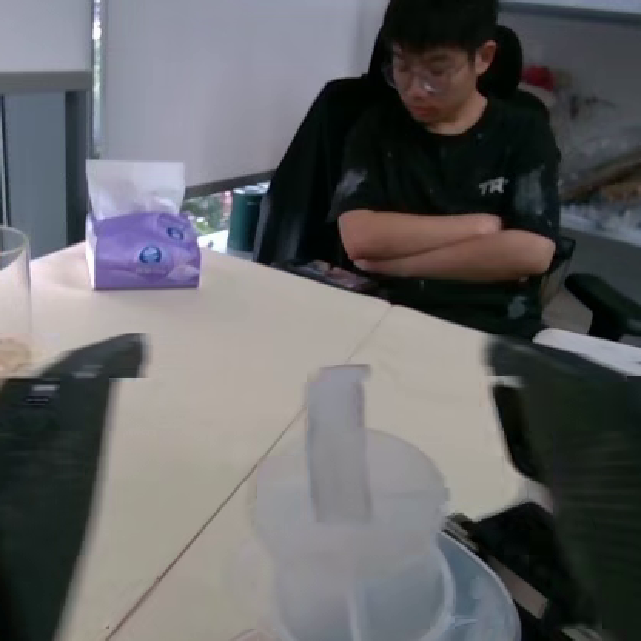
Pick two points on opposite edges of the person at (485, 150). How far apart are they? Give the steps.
Real size ≈ 35.7 cm
Endpoints: (363, 115), (558, 172)
Size in pixels = √((558 − 363)² + (172 − 115)²) = 203 px
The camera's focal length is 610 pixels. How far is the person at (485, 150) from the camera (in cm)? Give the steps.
Depth = focal length × real size / size in pixels = 610 × 35.7 / 203 = 107.3 cm
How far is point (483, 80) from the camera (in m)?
1.130
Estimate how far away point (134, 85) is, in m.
0.964
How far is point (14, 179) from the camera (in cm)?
95.7
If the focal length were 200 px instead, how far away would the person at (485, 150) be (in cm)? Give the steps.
Depth = focal length × real size / size in pixels = 200 × 35.7 / 203 = 35.2 cm
